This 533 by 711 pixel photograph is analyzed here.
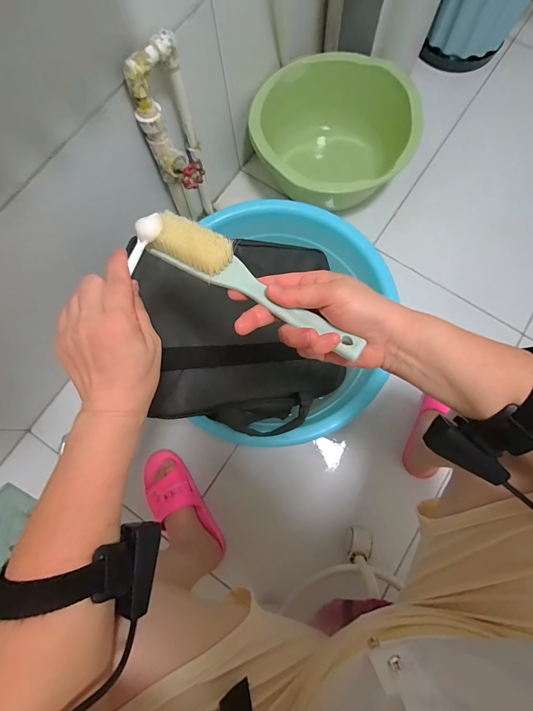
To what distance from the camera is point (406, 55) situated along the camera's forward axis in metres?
0.792

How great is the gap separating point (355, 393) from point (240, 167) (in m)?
0.637

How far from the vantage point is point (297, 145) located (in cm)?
84.2

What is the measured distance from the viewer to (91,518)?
0.260 metres

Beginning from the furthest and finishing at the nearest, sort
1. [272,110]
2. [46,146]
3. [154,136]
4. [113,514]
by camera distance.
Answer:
1. [272,110]
2. [154,136]
3. [46,146]
4. [113,514]

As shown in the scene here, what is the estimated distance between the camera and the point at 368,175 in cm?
88.6

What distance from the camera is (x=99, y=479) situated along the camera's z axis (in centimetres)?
27.1

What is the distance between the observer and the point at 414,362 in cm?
28.7

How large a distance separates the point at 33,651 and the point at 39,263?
19.30 inches

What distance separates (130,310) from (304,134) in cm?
74.6

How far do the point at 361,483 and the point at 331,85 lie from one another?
2.940 feet

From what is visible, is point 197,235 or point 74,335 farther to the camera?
point 197,235

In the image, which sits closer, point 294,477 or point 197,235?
point 197,235

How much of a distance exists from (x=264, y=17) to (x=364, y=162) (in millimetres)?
360

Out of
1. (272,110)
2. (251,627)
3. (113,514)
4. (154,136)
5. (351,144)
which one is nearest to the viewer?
(113,514)

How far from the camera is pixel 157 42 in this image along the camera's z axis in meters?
0.473

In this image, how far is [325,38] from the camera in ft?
2.661

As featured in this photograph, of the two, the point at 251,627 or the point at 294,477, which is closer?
the point at 251,627

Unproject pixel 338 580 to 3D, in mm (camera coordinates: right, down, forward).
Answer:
(156, 482, 753)

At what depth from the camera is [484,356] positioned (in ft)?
0.870

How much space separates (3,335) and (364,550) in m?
0.717

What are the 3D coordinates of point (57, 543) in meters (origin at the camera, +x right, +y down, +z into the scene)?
(-0.144, 0.130, 0.249)

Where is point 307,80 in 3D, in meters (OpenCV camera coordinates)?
(0.090, -0.590, 0.742)
